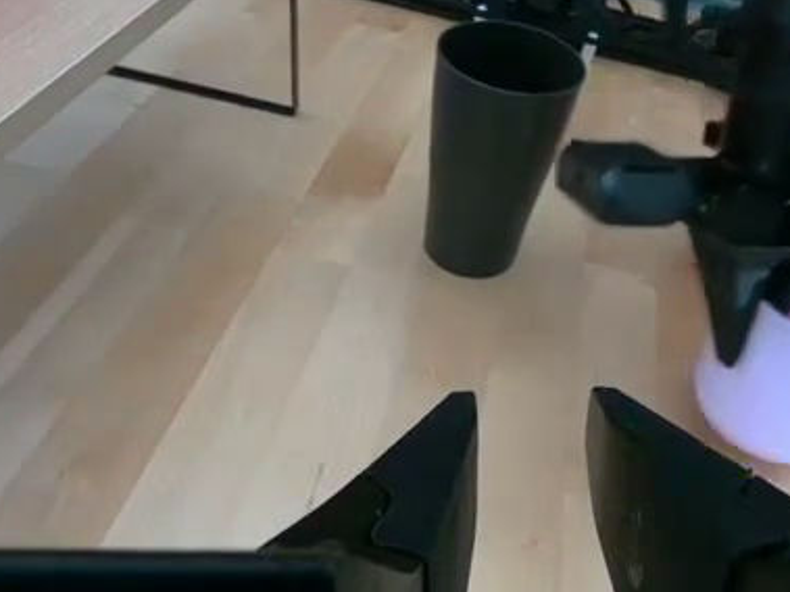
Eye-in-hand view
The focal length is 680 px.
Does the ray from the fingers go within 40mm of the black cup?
Yep.
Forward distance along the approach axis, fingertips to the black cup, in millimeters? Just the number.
254
